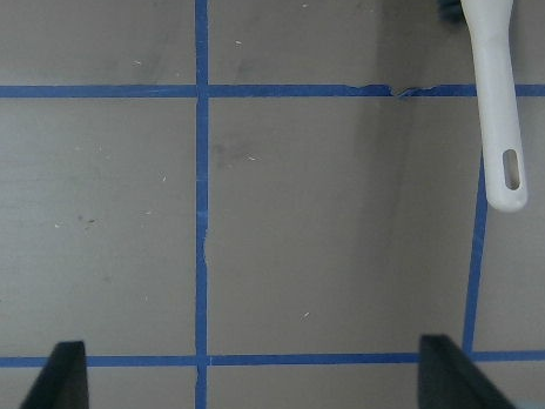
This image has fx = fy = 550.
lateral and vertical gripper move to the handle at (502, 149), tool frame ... Right by 18.6 centimeters, up by 3.9 centimeters
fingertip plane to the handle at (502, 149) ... 21.7 centimeters
